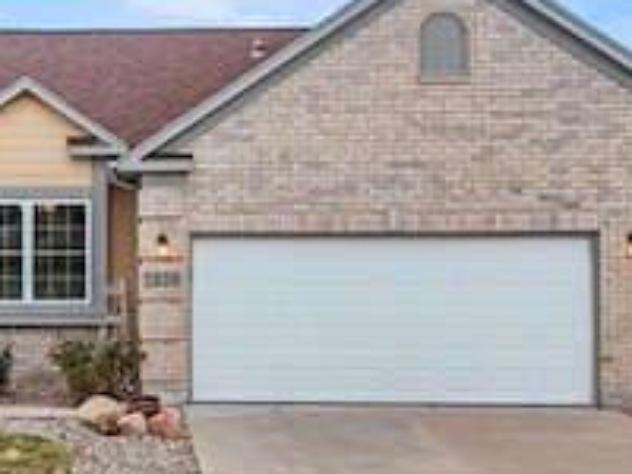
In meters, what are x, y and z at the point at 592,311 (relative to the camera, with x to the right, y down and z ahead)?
(3.11, 0.88, 14.53)

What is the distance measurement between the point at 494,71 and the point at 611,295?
2.96m

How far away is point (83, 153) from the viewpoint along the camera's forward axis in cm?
1559

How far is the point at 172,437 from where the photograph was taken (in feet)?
37.2

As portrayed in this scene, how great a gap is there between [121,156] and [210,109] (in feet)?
6.20

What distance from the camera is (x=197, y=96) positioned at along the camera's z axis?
18.4 metres

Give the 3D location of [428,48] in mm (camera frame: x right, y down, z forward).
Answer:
(1238, -2219, 14179)

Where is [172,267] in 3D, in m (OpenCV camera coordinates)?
(-1.73, 0.36, 13.67)

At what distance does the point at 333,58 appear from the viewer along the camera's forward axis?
1396cm

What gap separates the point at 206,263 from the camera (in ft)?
45.3

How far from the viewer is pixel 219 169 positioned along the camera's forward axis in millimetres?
13794

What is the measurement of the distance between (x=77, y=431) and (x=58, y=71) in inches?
351

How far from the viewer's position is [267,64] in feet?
45.2

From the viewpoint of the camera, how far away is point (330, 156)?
1398 centimetres

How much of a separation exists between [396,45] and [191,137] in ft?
8.65

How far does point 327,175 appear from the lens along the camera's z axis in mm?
13987

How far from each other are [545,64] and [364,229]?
112 inches
